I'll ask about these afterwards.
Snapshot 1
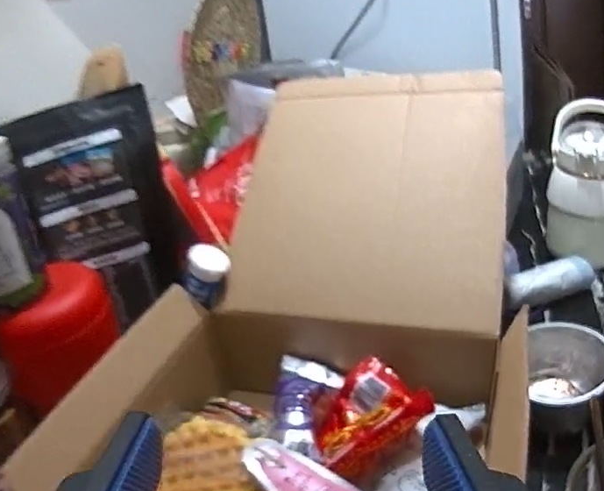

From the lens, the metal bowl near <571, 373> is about 16.4in away.
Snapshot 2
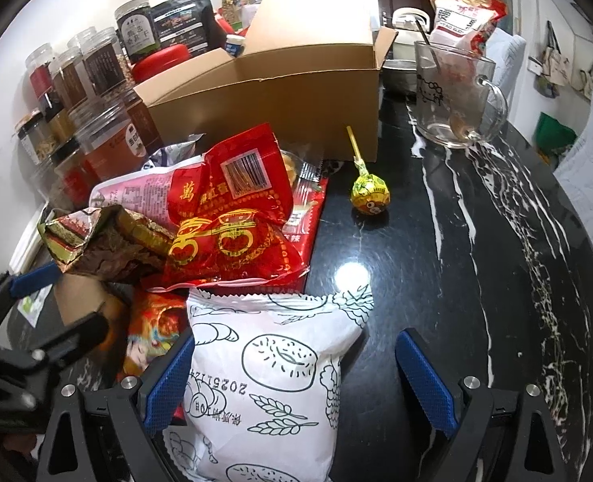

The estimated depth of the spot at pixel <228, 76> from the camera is 13.3in.
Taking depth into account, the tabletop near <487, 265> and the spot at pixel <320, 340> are 5.0in apart.
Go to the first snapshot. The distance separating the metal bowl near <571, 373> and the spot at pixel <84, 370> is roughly 15.7in.
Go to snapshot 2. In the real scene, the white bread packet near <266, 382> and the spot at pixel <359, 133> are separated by 7.6in, point to point.
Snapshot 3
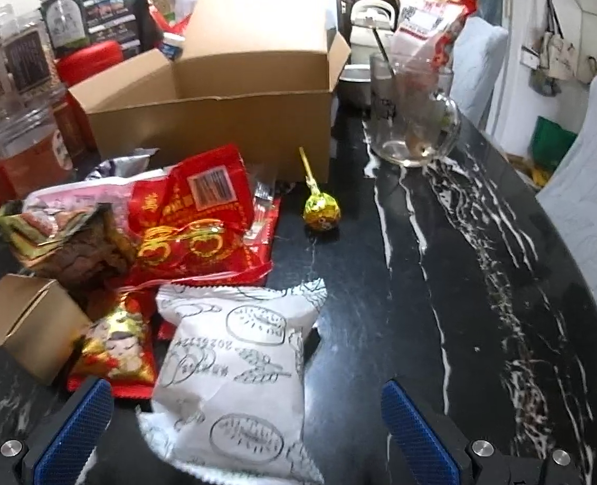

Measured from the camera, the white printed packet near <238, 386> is 4.5in away.
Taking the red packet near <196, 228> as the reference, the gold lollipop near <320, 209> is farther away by 2.0in.
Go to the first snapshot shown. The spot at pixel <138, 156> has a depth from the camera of 17.5in.
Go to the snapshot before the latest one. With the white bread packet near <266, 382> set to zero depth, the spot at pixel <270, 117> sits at 4.8in.
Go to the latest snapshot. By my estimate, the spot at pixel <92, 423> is 3.0in from the camera.
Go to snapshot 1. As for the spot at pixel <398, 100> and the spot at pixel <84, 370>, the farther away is the spot at pixel <398, 100>.
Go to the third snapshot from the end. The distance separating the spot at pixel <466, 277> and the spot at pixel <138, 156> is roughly 11.3in.
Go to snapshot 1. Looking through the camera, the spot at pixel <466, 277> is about 15.4in away.
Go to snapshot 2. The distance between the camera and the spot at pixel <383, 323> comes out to 4.7in.
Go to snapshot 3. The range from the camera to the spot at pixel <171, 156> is 11.2in.
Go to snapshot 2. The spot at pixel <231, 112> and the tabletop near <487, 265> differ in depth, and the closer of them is the tabletop near <487, 265>.
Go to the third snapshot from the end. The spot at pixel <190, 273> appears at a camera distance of 17.1in.
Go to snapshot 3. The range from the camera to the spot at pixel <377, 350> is 6.8in.
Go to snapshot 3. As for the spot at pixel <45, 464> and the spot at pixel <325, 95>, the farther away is the spot at pixel <325, 95>.
